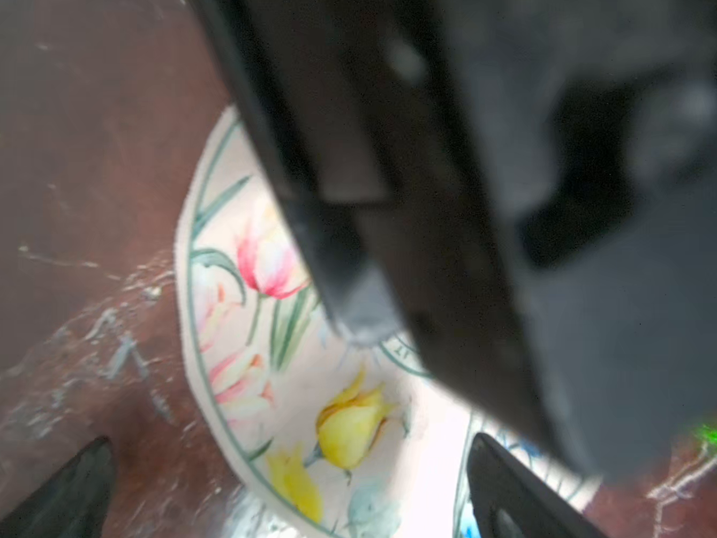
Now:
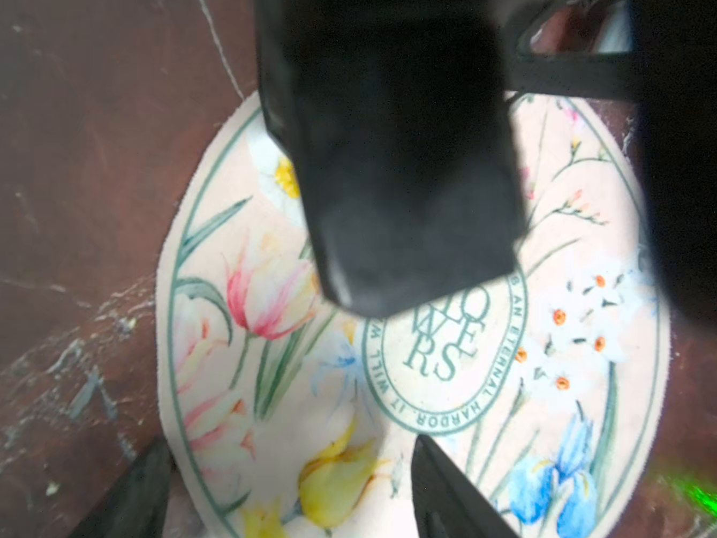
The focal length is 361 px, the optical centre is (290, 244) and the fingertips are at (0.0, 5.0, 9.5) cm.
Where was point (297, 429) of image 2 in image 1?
[311, 379]
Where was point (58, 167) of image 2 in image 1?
[84, 161]
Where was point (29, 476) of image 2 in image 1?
[76, 432]
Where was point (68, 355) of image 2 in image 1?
[103, 323]
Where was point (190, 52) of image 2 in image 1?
[191, 53]
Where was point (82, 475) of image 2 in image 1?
[122, 430]
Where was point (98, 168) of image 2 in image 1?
[117, 159]
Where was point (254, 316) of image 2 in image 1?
[264, 279]
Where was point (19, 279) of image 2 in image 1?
[57, 259]
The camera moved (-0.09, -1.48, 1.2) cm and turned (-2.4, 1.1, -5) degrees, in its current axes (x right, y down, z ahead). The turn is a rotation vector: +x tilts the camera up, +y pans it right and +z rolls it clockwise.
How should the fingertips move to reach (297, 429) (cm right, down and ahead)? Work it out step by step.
In image 1: (311, 379)
Lens distortion: small
Without the rotation = (311, 379) rotated by (2.4, -1.1, 5) degrees = (293, 363)
Shift in y = 363 − 429 = -66 px
Pixels from centre = 363 − 244 = 119 px
Depth = (focal length × move down − pixels from centre × move ahead) / shift = (361 × (-1.48) − 119 × 1.2) / (-66) = (-534.28 − 142.8) / (-66) = -677.08 / (-66) = 10.3 cm
Right of the camera ≈ 0.2 cm
Down from the camera ≈ 4.9 cm
Offset = (right, down, depth) − fingertips = (0.2, 4.9, 10.3) − (0.0, 5.0, 9.5) = (0.2, -0.1, 0.8) cm
Between the fingers? maybe
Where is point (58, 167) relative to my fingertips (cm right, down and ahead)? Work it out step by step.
In image 1: (84, 161)
Lens distortion: small
Without the rotation = (84, 161) rotated by (2.4, -1.1, 5) degrees = (81, 125)
Shift in y = 125 − 167 = -42 px
Pixels from centre = 125 − 244 = -119 px
Depth = (focal length × move down − pixels from centre × move ahead) / shift = (361 × (-1.48) − (-119) × 1.2) / (-42) = (-534.28 − (-142.8)) / (-42) = -391.48 / (-42) = 9.3 cm
Right of the camera = (x − centre x) × depth / focal length = (58 − 290) × 9.3 / 361 = -6.0 cm
Down from the camera = (y − centre y) × depth / focal length = (167 − 244) × 9.3 / 361 = -2.0 cm
Offset = (right, down, depth) − fingertips = (-6.0, -2.0, 9.3) − (0.0, 5.0, 9.5) = (-6.0, -7.0, -0.2) cm
Between the fingers? no
